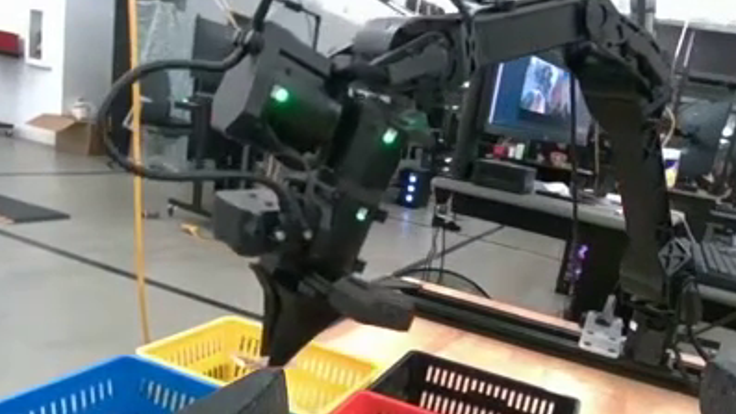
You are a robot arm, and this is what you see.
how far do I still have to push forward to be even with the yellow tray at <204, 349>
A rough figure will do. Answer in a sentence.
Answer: The approach-axis offset between the TCP and the yellow tray at <204, 349> is 14 inches.
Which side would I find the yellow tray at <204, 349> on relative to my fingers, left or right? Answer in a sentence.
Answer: With respect to the fingers, the yellow tray at <204, 349> is located on the left.
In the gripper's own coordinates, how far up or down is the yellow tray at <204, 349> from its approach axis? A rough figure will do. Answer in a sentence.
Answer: The up/down offset of the yellow tray at <204, 349> from the tool axis, in gripper coordinates, is 7 inches down.
